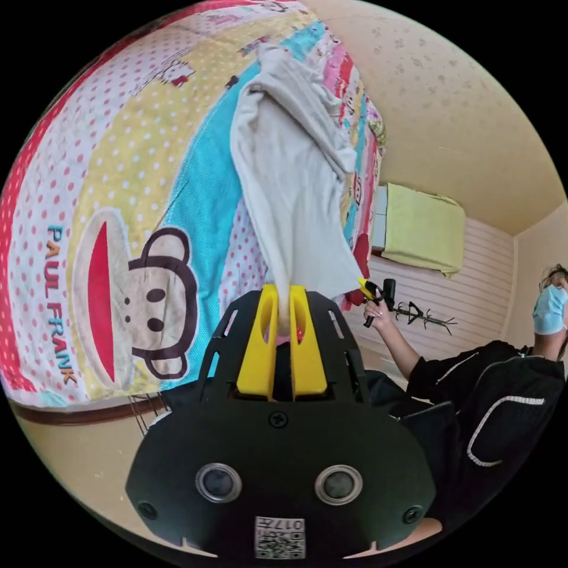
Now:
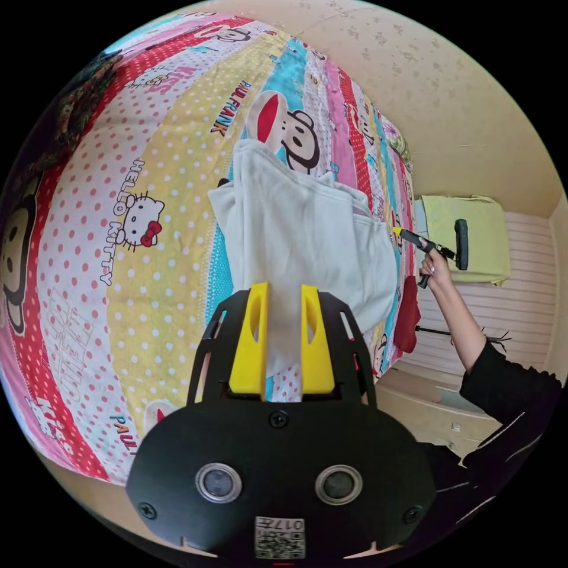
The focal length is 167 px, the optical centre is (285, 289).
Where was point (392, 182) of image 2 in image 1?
[361, 151]
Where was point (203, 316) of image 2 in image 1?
[189, 144]
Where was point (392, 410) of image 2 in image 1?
hidden
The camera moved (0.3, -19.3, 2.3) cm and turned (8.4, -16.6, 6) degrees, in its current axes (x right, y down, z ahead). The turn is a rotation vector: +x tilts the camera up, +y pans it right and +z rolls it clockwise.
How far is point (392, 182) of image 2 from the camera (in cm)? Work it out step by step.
Match in image 1: (361, 151)
Lens distortion: too large to triangulate
Estimated depth: about 66.0 cm
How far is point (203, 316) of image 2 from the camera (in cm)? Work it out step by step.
Match in image 1: (189, 144)
Lens distortion: too large to triangulate
Estimated depth: about 18.9 cm
